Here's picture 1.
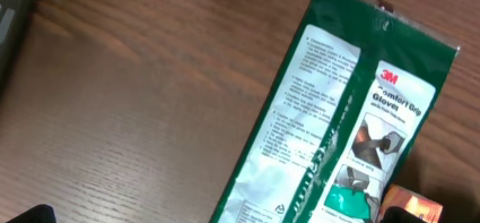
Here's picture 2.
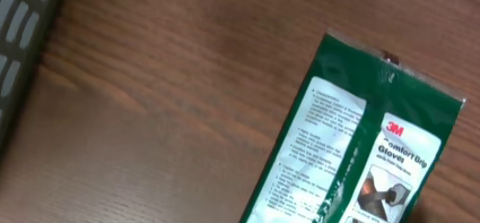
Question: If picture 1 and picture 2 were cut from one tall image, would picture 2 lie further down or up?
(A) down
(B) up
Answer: (B)

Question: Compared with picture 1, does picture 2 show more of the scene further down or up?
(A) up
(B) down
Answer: (A)

